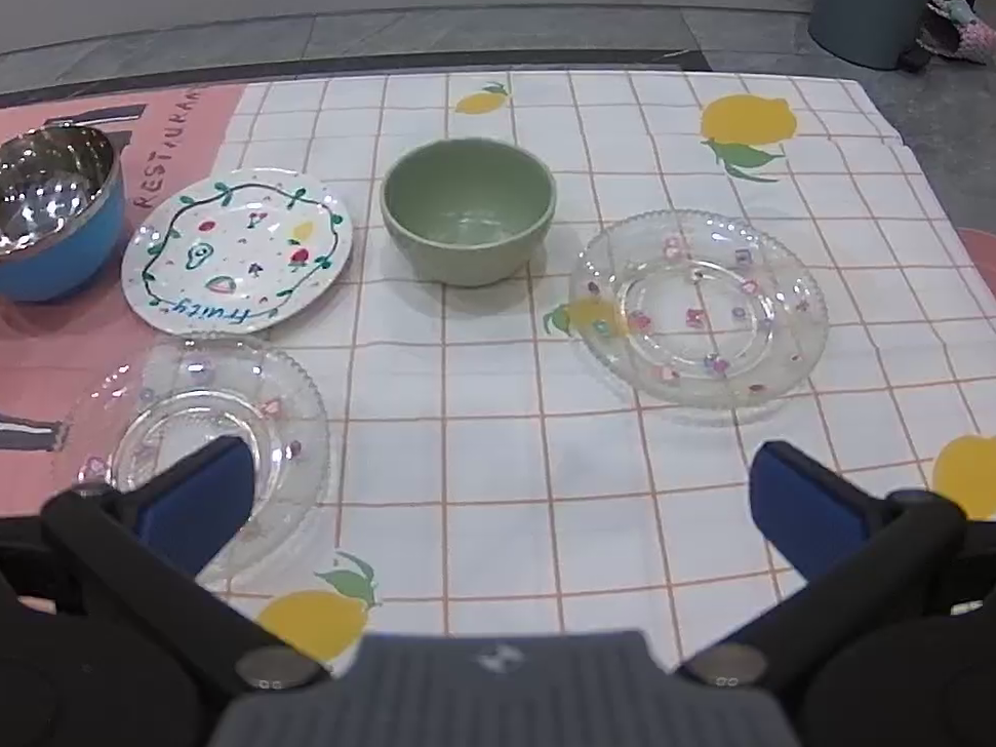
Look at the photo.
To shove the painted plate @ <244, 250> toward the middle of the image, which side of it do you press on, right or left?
left

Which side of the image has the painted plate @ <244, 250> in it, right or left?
left

